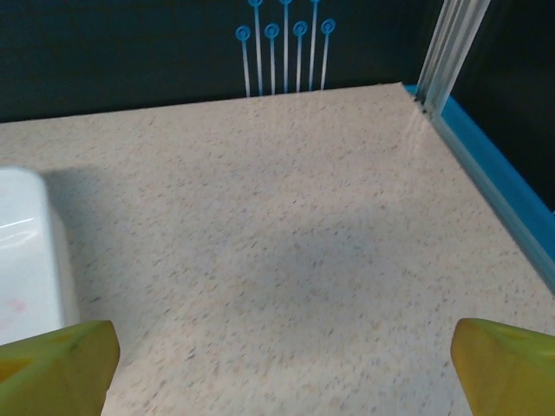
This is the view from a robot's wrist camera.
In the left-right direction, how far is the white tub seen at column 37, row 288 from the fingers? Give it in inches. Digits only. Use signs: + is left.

8

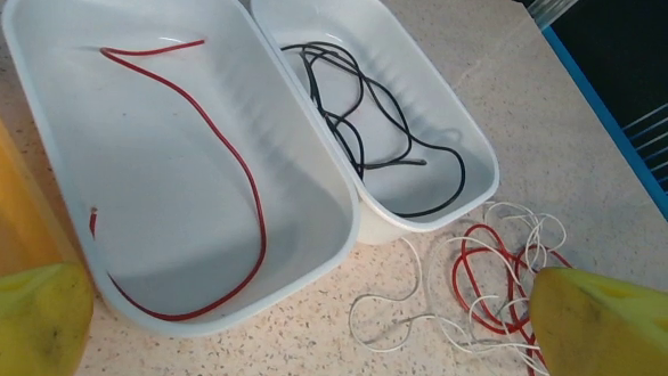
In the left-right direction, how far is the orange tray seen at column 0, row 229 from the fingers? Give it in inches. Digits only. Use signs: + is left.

7

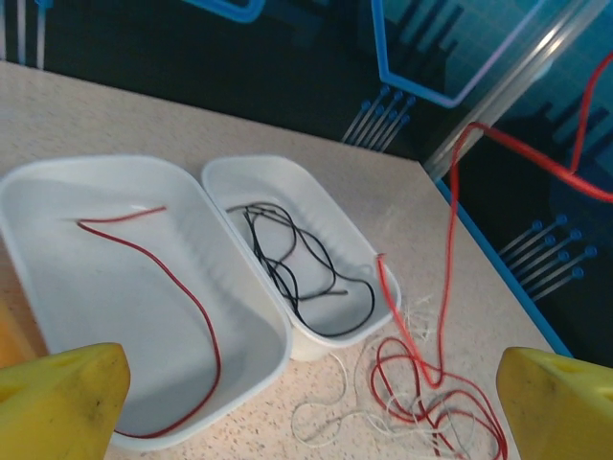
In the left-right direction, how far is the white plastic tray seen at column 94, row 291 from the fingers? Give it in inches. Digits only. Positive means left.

7

